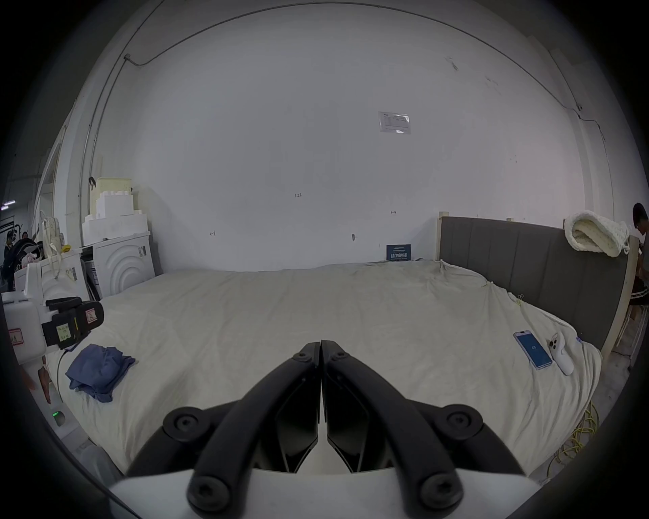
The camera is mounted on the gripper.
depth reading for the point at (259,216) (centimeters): 120
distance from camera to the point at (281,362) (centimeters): 40
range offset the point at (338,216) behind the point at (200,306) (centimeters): 53
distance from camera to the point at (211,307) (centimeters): 66
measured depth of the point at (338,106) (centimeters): 102
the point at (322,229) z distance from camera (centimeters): 121
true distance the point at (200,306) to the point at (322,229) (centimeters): 83
